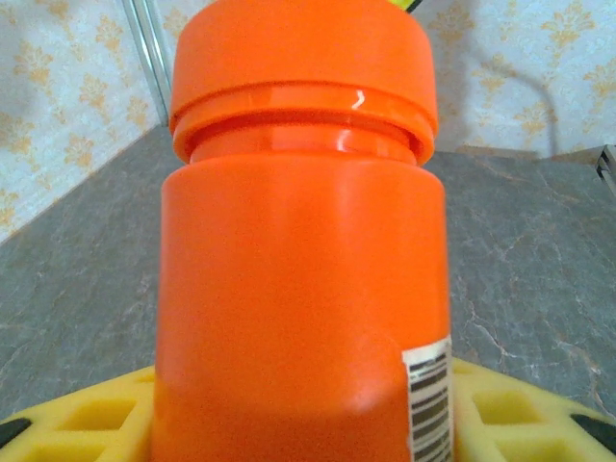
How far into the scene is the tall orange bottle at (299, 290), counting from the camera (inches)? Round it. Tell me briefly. The camera is separated from the tall orange bottle at (299, 290) by 2 inches.
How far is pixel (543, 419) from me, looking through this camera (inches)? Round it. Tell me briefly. Pixel (543, 419) is at a depth of 2 inches.
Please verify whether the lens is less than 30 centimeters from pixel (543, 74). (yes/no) No.
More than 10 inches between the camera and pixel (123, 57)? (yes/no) Yes.
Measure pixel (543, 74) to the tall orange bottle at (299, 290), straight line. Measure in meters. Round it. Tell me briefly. The estimated distance from the tall orange bottle at (299, 290) to pixel (543, 74) is 0.62 meters.
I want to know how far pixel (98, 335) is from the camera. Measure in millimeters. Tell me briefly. The z-distance from the camera to pixel (98, 335) is 348 millimeters.
